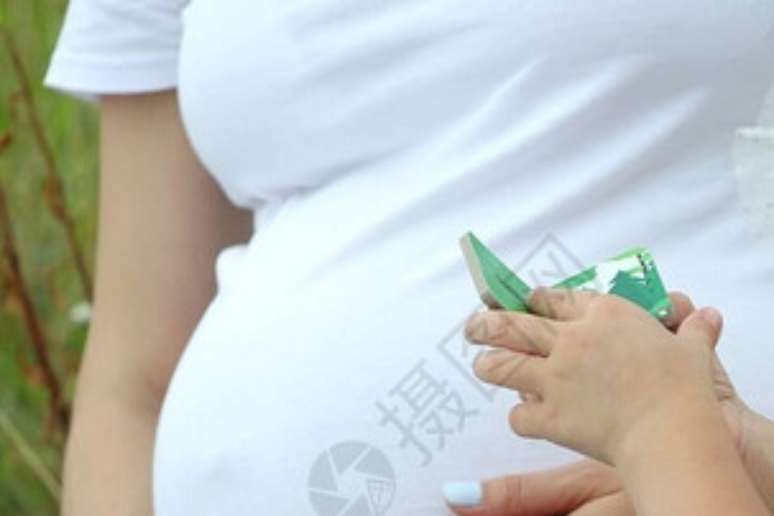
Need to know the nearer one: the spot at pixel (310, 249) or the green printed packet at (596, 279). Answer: the green printed packet at (596, 279)
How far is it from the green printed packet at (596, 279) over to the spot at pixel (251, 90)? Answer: 0.36 m
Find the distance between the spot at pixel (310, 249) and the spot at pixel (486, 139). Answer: 0.12 m
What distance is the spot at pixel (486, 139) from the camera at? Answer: 1.47 m
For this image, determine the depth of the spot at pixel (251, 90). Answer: 1.56 m
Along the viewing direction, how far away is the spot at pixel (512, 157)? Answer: 1.46 m
